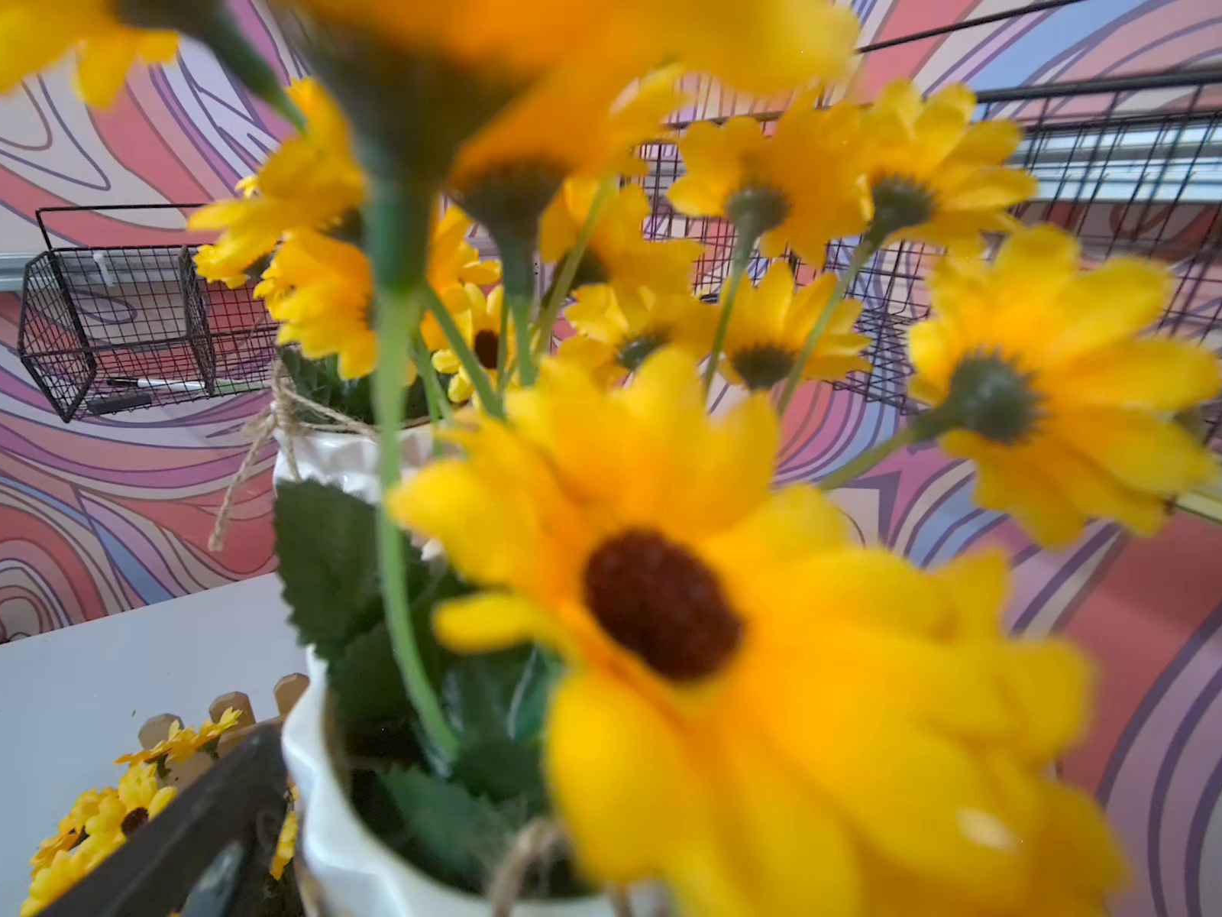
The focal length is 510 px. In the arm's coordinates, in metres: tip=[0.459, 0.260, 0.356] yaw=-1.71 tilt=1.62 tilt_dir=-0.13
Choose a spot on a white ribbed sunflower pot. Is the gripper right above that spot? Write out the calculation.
White ribbed sunflower pot: pixel (343, 835)
Going straight down, the gripper lands: below the picture
Gap right in the picture: about -0.031 m
Gap up in the picture: about -0.017 m (measured parallel to the ground, though from here the point appears above the landing spot)
Picture right, in the arm's axes = (cos(yaw), sin(yaw)) = (cos(-1.71), sin(-1.71)) = (-0.139, -0.990)
Picture up, in the arm's axes = (-sin(yaw), cos(yaw)) = (0.990, -0.139)
Move = gap right * picture right + gap up * picture up = -0.031 * (-0.139, -0.990) + (-0.017) * (0.990, -0.139) = (-0.013, 0.033) m
Target = tip + move = (0.459, 0.260) + (-0.013, 0.033) = (0.446, 0.293) m
Length of the move = sqrt((-0.013)^2 + 0.033^2) = 0.035 m
Lined up (within 0.02 m)? 0.035 >= 0.02, so no
